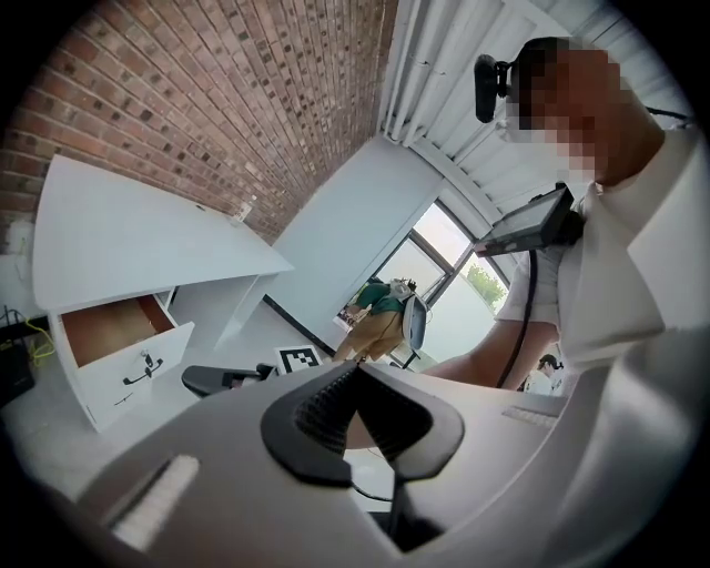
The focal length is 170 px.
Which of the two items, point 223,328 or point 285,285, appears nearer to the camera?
point 223,328

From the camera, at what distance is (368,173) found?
1.895m

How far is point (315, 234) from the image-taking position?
1.934 meters

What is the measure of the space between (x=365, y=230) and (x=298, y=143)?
1154 millimetres

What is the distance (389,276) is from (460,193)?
5.071 ft

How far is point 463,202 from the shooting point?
1.937 meters

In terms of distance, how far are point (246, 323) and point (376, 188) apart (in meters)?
2.091

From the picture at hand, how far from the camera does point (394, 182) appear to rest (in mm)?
1912

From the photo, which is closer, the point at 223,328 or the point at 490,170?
the point at 223,328

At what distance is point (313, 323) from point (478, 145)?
9.417 feet

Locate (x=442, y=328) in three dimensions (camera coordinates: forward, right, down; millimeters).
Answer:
(2391, 1356, 759)

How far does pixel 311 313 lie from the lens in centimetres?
199.8

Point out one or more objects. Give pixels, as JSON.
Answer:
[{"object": "open drawer", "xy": [117, 345]}]

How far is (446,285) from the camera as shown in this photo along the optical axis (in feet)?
7.451

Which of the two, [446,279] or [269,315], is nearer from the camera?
[269,315]

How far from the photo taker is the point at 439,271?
2.328 meters

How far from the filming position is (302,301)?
198.4cm

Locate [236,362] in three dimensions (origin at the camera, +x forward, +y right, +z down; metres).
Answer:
(0.988, -0.853, 0.591)
